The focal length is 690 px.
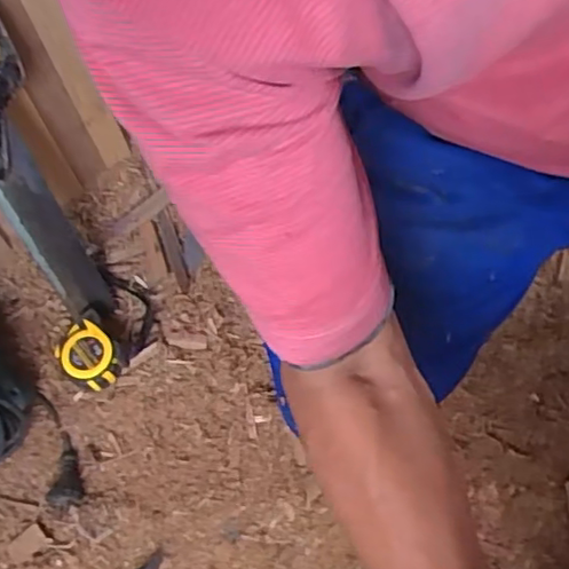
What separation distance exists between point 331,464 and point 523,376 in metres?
0.44

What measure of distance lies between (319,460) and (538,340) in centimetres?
46.7

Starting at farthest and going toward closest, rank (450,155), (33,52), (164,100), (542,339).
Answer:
1. (542,339)
2. (33,52)
3. (450,155)
4. (164,100)

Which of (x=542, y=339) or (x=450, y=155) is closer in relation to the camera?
(x=450, y=155)

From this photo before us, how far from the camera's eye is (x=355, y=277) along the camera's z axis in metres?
0.35

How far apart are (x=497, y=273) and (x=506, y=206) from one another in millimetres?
67

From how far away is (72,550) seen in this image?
2.142 feet

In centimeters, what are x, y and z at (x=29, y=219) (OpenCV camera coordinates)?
(-25.5, -6.5, 67.6)

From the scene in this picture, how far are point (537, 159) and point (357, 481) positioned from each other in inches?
10.62

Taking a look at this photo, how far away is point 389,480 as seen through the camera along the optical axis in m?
0.37

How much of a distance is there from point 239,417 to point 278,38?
530mm

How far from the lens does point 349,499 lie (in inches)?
14.89

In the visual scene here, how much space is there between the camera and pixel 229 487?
0.70m

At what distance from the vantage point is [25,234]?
0.68 metres

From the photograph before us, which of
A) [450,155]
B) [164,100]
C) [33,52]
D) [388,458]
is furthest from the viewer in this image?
[33,52]

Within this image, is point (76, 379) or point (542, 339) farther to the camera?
point (542, 339)

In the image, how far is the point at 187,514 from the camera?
0.69 meters

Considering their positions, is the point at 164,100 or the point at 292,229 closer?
the point at 164,100

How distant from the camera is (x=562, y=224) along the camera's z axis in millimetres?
539

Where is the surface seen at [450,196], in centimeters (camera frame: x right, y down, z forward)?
(12.6, -6.7, 54.0)

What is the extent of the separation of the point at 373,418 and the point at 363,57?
0.637 ft

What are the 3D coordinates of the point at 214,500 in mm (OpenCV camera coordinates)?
(-71, 218, 700)

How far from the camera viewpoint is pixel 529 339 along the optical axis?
780 mm
